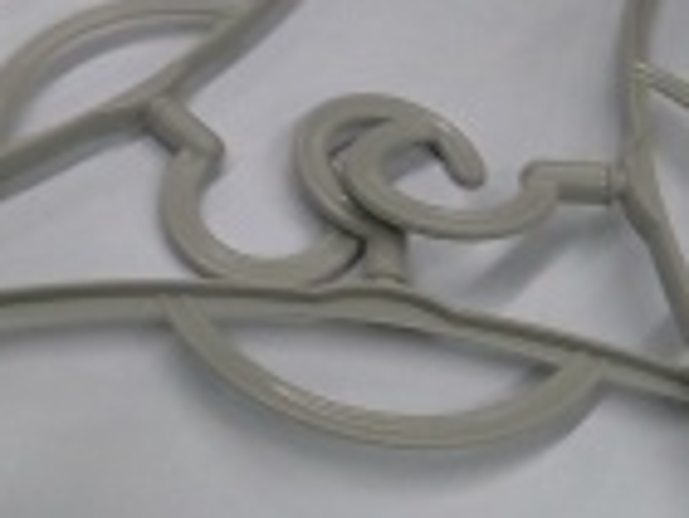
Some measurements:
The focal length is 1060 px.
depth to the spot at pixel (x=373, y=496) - 0.277 meters.
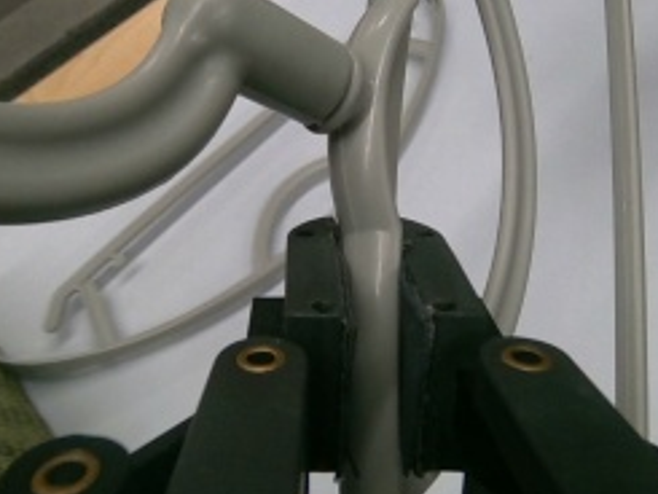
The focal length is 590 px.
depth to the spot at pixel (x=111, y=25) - 1.396 meters.
